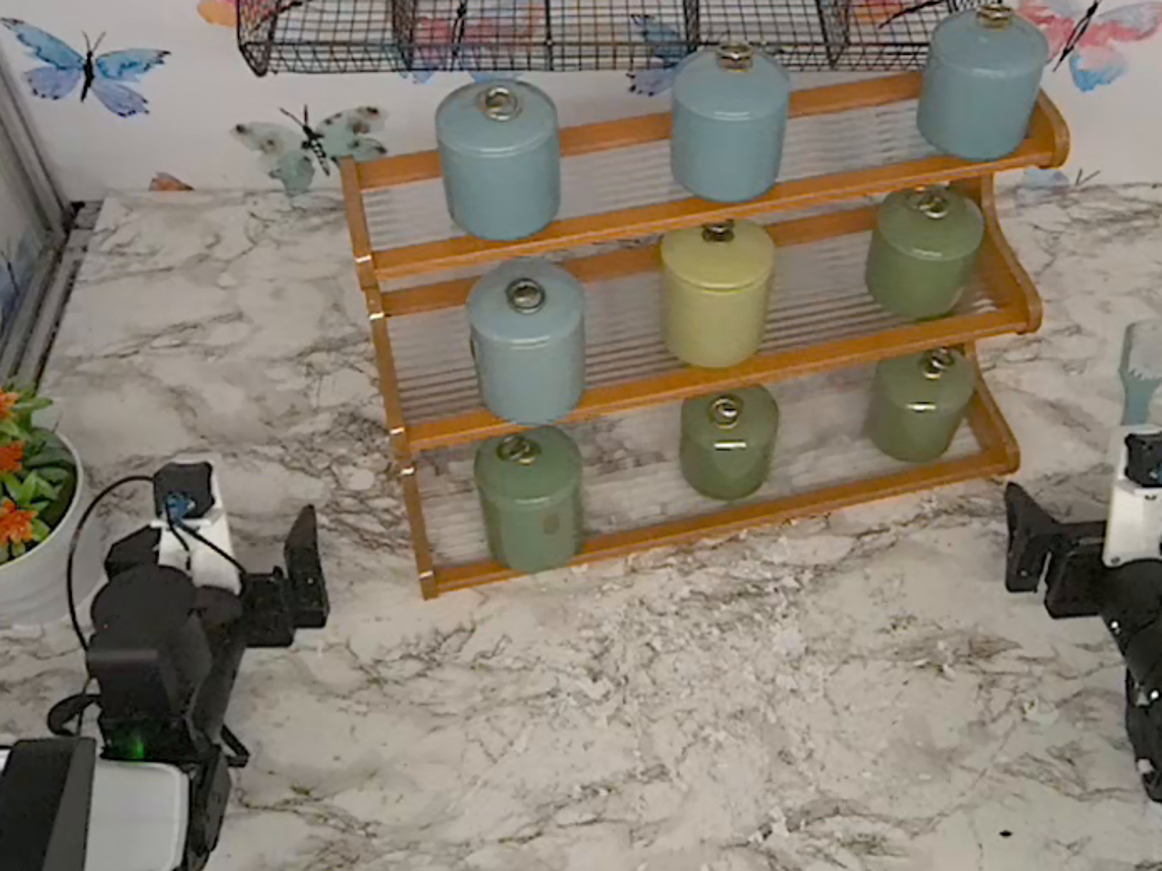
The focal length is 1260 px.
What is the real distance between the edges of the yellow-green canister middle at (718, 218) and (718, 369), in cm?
11.9
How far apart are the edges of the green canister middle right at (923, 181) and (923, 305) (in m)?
0.092
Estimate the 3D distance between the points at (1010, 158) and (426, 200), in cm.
59.8
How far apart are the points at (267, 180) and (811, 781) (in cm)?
75.7
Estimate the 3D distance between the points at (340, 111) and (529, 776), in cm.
63.4
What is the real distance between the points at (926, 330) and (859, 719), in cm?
28.7
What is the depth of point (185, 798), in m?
0.670
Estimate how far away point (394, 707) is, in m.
0.922
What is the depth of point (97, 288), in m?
1.186
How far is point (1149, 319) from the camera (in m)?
1.151
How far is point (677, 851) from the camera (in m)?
0.855
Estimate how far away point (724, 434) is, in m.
0.965
